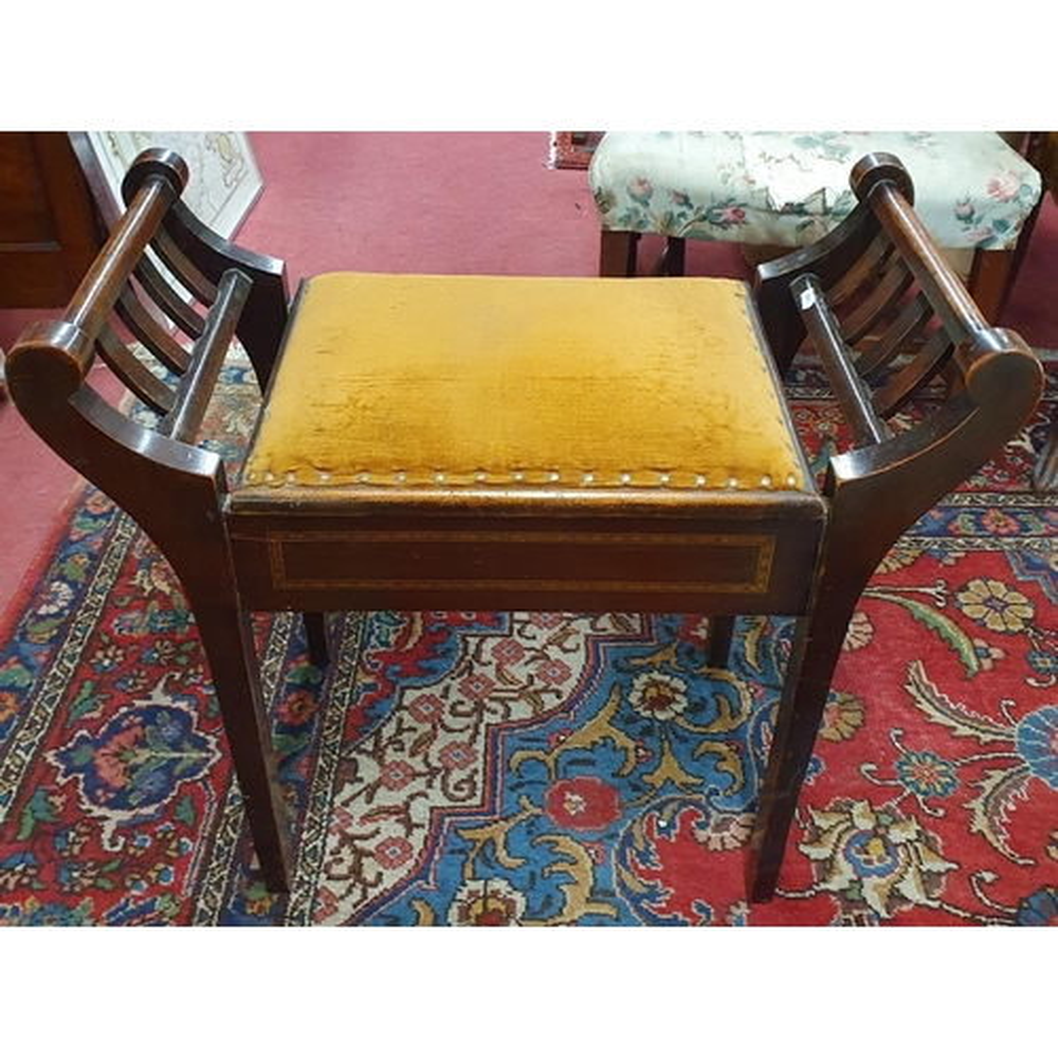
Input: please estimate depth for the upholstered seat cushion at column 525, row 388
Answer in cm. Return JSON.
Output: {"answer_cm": 131.2}
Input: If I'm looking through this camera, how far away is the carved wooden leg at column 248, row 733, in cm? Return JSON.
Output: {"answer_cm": 138.7}
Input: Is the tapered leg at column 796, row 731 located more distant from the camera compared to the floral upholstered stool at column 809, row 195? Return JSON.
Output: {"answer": false}
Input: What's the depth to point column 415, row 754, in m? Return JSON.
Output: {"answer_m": 1.656}
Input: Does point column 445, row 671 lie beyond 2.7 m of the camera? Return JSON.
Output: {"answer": false}
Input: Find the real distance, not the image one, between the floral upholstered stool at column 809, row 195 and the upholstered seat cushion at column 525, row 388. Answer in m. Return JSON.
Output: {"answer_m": 0.830}
